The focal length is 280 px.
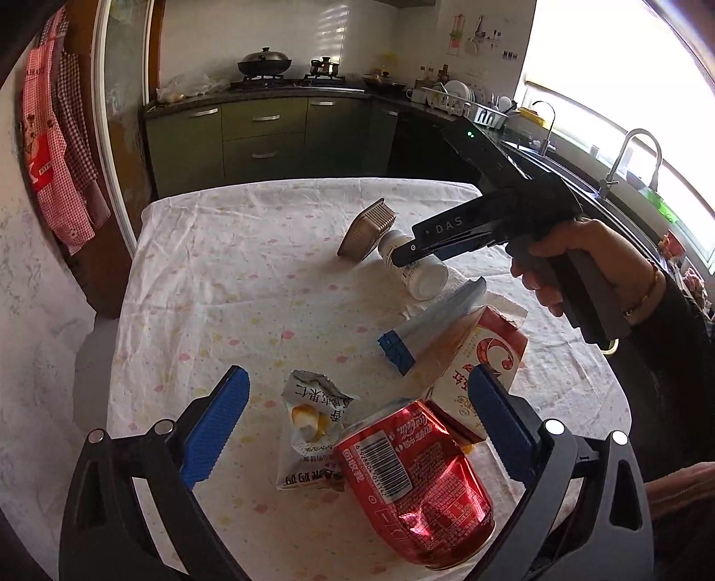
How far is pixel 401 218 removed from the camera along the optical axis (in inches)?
16.21

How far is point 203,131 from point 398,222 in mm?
1262

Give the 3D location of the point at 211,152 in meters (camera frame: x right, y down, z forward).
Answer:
(-0.745, -0.738, 1.149)

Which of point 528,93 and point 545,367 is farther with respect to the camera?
point 528,93

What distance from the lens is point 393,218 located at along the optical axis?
0.306 metres

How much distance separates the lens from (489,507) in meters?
0.111

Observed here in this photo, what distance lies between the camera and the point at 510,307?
24.8 cm

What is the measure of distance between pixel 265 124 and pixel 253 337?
138.1 centimetres

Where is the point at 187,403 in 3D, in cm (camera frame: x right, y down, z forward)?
(-13.4, 8.7, 17.8)

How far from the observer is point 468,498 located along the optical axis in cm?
11.6

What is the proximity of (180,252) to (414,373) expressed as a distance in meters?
0.303

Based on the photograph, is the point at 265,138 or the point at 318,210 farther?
the point at 265,138

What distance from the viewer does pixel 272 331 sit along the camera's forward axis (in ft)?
0.793

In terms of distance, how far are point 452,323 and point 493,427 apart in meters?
0.163

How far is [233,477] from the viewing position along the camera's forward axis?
0.150 m

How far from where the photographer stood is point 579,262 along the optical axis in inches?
5.96

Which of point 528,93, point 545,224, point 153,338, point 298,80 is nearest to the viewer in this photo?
point 545,224

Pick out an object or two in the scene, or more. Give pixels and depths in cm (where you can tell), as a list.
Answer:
- white flowered cloth (215,277): 27.5 cm
- sink counter (580,191): 63.9 cm
- grey-blue tube (429,326): 23.9 cm
- red-and-white carton (487,358)
- torn snack wrapper (313,425): 16.5 cm
- crushed red can (416,483): 12.1 cm
